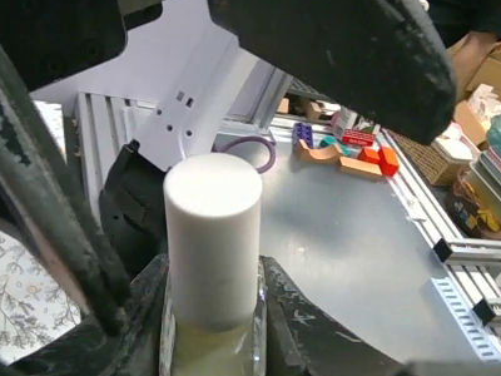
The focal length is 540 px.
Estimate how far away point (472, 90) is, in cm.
302.6
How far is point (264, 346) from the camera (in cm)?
10.8
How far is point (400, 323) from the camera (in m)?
0.675
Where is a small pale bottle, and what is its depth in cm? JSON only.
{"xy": [211, 369], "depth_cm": 9.8}
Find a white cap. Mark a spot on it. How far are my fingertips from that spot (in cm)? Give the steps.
Where the fingertips would meet: at (215, 268), depth ≈ 14.9 cm
White cap: at (211, 182), depth ≈ 8.7 cm
Forward = object depth − fingertip depth = 8.7 − 14.9 = -6.2 cm
Right of the fingertips ≈ 0.0 cm
Down from the fingertips ≈ -2.2 cm
Distance = √(forward² + right² + down²) = √((-6.2)² + 0.0² + (-2.2)²) = 6.6 cm
